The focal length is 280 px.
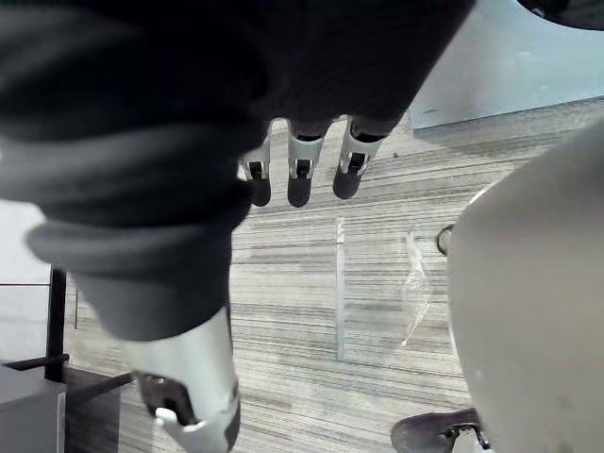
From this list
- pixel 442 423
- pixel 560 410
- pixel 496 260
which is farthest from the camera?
pixel 442 423

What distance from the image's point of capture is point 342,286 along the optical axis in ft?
1.933

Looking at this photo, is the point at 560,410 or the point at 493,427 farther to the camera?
the point at 493,427

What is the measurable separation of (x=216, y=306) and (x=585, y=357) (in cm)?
12.5

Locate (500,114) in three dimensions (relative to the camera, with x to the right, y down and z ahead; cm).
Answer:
(35.8, -21.2, 49.3)

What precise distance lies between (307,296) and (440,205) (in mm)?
321

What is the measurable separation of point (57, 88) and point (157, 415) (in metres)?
0.065

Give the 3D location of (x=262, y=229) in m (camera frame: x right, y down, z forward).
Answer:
(-0.077, -0.017, 0.683)

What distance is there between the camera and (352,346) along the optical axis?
0.572 metres

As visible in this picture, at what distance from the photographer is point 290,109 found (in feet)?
0.221

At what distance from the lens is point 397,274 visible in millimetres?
545

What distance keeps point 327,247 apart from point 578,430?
516 mm

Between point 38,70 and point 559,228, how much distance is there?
15.3cm

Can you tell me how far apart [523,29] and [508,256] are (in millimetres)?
446

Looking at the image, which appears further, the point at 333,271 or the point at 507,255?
the point at 333,271

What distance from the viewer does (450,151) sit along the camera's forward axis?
522 mm

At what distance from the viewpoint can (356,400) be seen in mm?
562

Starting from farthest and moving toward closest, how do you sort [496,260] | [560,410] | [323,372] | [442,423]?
[323,372]
[442,423]
[496,260]
[560,410]

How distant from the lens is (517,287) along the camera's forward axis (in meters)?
0.118

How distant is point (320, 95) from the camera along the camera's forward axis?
6.4 cm

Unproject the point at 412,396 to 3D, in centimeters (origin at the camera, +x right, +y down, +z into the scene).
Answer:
(21.6, 29.4, 52.0)

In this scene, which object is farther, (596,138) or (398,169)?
(398,169)

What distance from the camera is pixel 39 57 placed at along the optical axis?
0.033 metres
